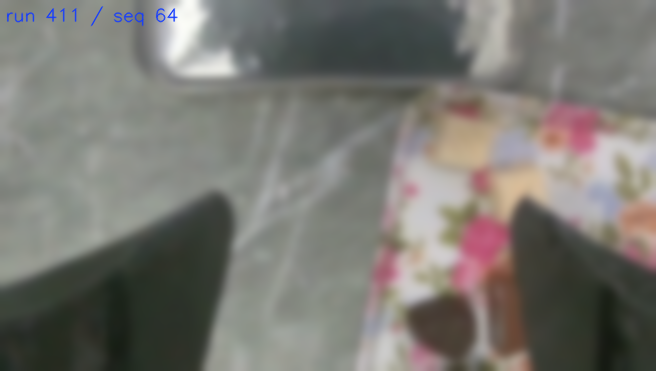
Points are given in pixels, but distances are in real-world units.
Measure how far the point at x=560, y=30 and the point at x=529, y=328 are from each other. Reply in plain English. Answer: The straight-line distance between the point at x=560, y=30 and the point at x=529, y=328 is 20.7 cm.
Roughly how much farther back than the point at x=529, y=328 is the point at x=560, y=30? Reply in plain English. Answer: The camera's distance to the point at x=560, y=30 is greater than its distance to the point at x=529, y=328 by 15.8 cm.
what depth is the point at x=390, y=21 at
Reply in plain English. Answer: Looking through the camera, the point at x=390, y=21 is about 27.6 cm away.
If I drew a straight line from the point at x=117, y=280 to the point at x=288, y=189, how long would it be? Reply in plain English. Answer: The point at x=117, y=280 and the point at x=288, y=189 are 19.3 cm apart.
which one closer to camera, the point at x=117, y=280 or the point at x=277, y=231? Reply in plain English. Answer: Weighing the point at x=117, y=280 against the point at x=277, y=231 for camera distance, the nearer is the point at x=117, y=280.
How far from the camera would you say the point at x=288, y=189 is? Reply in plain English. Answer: By my estimate, the point at x=288, y=189 is 28.7 cm from the camera.
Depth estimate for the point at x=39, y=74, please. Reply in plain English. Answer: In camera coordinates, the point at x=39, y=74 has a depth of 27.7 cm.
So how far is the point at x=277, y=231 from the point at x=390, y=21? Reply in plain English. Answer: Going straight from the point at x=277, y=231 to the point at x=390, y=21 covers 11.6 cm.
